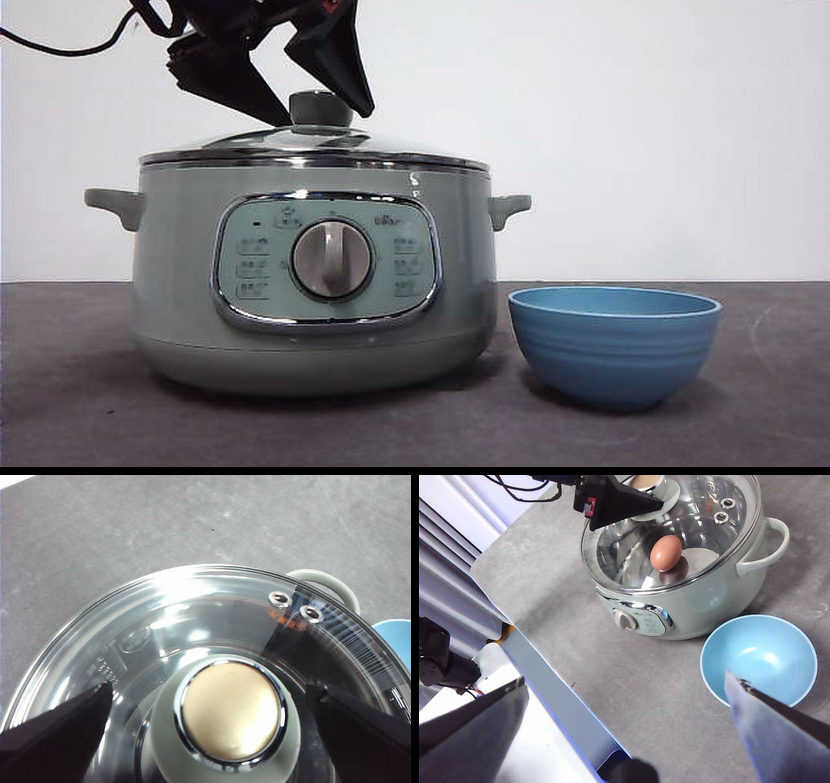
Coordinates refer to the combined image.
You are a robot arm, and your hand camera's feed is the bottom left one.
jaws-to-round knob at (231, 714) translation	right by 1 centimetre / down by 0 centimetres / back by 2 centimetres
